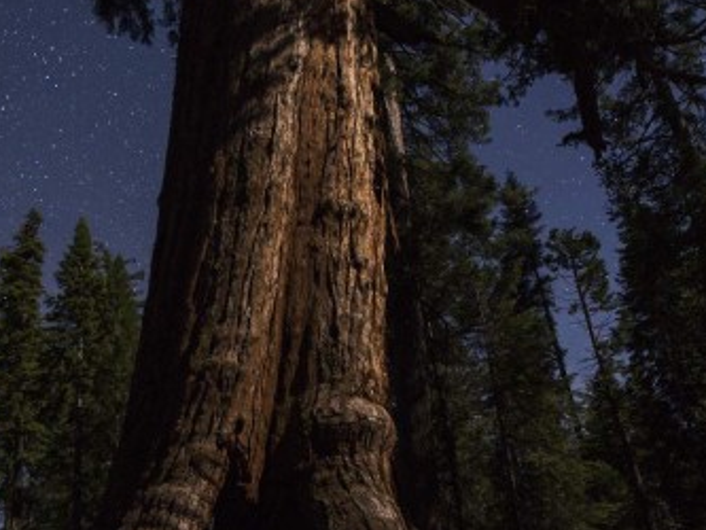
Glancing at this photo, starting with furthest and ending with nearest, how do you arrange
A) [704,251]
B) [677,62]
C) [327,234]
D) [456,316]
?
[456,316] > [704,251] > [677,62] > [327,234]

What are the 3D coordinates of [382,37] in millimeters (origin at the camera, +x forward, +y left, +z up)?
(7918, -323, 2646)

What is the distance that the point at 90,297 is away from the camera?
25.6m

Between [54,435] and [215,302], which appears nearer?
[215,302]

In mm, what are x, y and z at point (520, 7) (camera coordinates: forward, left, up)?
(6012, -1437, 2231)

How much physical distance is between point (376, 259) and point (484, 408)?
1812 centimetres

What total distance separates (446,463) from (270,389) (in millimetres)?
16470

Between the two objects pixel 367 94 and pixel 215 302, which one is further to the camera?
pixel 367 94

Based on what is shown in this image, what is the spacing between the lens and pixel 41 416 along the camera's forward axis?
79.7 ft

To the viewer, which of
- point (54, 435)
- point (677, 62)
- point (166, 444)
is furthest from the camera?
point (54, 435)

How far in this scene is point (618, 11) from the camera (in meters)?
5.74

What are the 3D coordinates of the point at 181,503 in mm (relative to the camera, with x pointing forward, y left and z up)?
(3355, 901, -1247)

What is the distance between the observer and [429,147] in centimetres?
1360

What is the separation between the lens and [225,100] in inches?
183

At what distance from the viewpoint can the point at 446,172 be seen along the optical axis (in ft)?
46.2

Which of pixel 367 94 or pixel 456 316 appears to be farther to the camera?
pixel 456 316

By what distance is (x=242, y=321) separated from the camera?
390cm

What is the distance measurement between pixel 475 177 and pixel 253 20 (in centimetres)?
1042

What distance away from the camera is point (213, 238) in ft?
13.6

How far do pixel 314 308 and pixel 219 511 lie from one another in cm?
132

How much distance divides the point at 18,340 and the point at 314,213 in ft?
72.7

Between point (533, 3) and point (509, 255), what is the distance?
70.0 feet

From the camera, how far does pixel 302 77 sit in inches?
187
